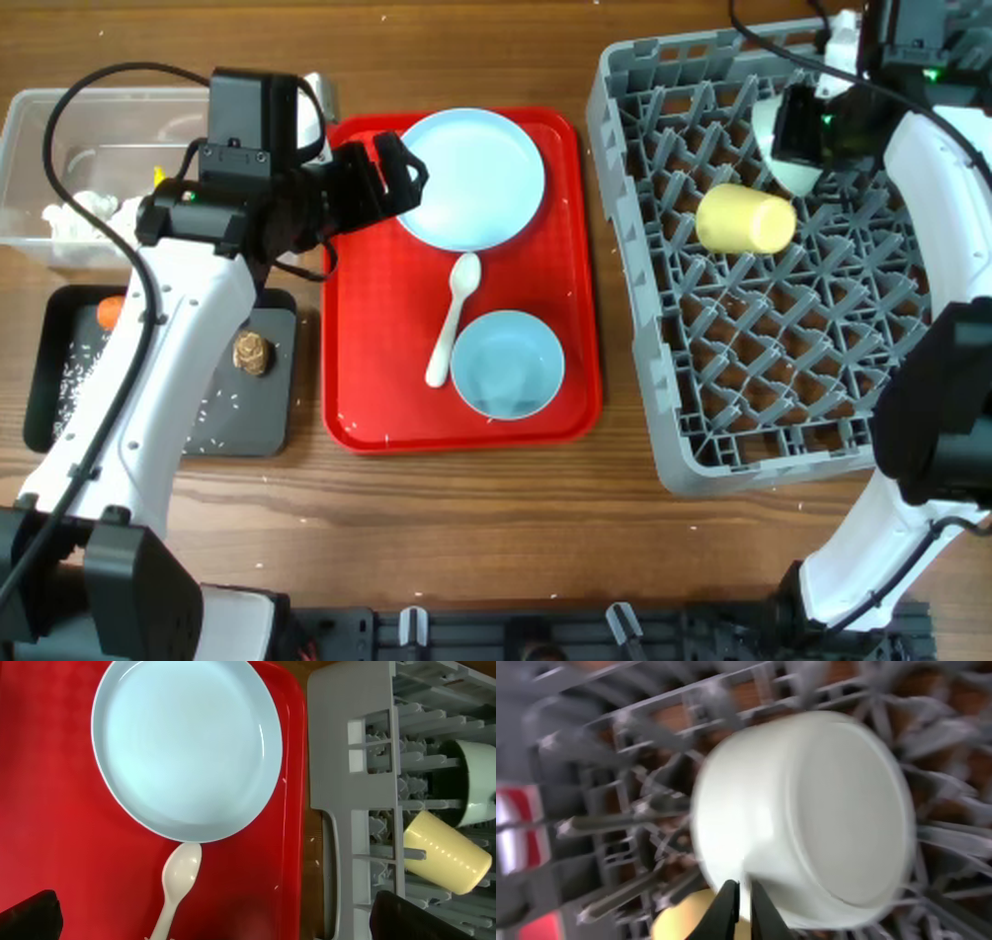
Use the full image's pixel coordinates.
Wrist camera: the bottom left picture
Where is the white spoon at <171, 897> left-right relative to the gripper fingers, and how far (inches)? 1.6 to the left
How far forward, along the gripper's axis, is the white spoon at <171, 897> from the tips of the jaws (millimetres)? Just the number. 135
